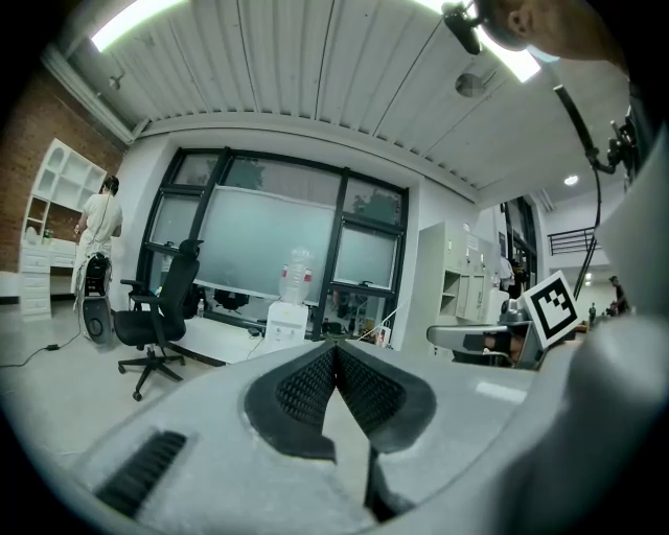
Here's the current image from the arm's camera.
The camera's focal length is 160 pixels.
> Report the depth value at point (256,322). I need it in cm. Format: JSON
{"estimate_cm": 172.3}
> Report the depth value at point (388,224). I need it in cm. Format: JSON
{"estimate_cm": 198.0}
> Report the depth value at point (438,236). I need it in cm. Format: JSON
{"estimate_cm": 141.5}
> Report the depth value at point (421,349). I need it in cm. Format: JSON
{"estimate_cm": 130.6}
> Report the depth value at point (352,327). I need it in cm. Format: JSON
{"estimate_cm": 203.1}
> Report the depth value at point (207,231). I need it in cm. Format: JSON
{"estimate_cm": 161.6}
